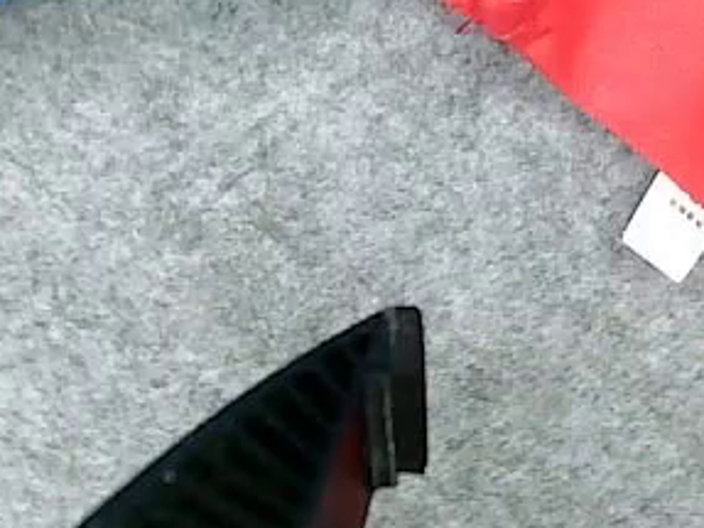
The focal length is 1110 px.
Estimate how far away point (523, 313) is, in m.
0.23
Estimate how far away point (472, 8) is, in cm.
18.9
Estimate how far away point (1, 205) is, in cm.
22.2
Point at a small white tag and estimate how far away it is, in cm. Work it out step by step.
Location: (670, 232)
Edges: (637, 204), (700, 251)
Apparent size = √((700 - 637)² + (251 - 204)²) = 79 px
Real size ≈ 1.7 cm
Distance from the camera = focal length × real size / apparent size = 1110 × 1.7 / 79 = 23.9 cm
